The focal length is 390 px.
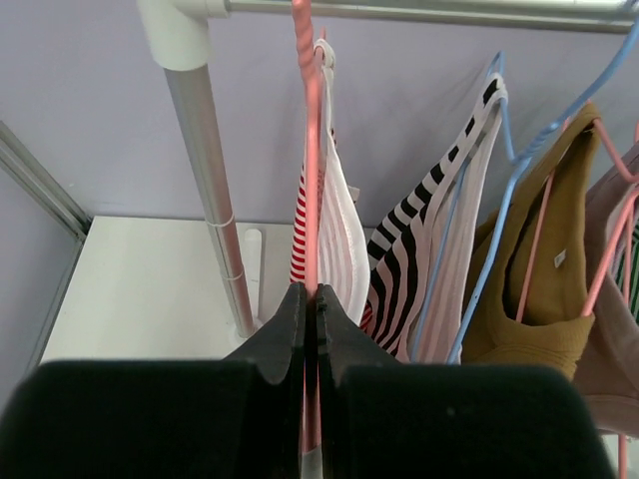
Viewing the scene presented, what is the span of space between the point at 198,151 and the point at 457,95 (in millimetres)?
340

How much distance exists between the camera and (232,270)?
14.11 inches

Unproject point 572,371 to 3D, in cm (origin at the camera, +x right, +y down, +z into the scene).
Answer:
(14.4, 7.4, 22.0)

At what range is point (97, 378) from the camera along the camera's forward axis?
0.109 ft

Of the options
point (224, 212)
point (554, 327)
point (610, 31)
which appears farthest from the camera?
point (610, 31)

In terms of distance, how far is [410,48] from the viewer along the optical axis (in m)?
0.393

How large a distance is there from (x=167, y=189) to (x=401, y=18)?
43.1cm

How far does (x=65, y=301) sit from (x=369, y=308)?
483mm

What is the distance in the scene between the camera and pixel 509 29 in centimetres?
37.3

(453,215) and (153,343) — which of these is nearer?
(453,215)

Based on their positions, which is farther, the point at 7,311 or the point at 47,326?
the point at 47,326

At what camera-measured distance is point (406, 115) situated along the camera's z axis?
472 mm

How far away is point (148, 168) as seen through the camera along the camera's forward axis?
1.882 feet

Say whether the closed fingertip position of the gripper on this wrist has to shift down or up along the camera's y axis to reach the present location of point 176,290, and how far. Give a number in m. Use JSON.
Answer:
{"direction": "down", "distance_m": 0.058}

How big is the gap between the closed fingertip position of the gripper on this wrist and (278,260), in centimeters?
51.9

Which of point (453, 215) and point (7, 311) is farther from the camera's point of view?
point (7, 311)

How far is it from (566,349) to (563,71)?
332 mm

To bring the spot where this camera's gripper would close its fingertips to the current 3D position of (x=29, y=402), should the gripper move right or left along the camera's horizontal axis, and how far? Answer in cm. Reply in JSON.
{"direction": "left", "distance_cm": 2.2}

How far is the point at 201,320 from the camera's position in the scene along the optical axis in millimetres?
607

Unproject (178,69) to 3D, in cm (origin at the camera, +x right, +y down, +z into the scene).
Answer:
(-6.3, -7.7, 17.1)

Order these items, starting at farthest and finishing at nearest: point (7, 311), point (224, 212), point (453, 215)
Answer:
point (7, 311), point (453, 215), point (224, 212)

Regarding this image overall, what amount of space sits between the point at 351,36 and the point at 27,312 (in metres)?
0.614

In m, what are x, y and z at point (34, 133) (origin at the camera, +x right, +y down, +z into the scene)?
(-0.382, -0.147, 0.513)

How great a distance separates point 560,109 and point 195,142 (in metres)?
0.443

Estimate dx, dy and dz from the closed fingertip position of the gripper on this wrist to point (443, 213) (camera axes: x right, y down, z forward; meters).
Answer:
(0.122, -0.049, 0.230)

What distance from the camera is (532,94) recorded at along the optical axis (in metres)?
0.440

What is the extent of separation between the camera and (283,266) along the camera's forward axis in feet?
2.159
